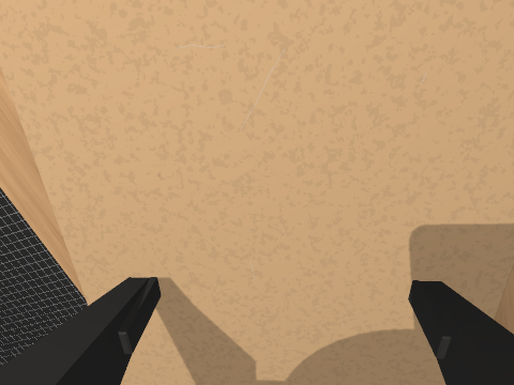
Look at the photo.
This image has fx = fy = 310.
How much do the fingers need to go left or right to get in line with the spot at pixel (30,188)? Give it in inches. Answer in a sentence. I need to move sideways to line up with the spot at pixel (30,188), and the move is 6 inches to the left.
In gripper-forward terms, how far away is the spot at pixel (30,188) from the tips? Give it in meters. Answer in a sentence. Counting only the direction the gripper points, the spot at pixel (30,188) is ahead of the jaw tips by 0.10 meters.
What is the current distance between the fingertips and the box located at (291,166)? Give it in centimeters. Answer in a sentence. Distance from the claw tips to the box located at (291,166) is estimated at 4 centimeters.
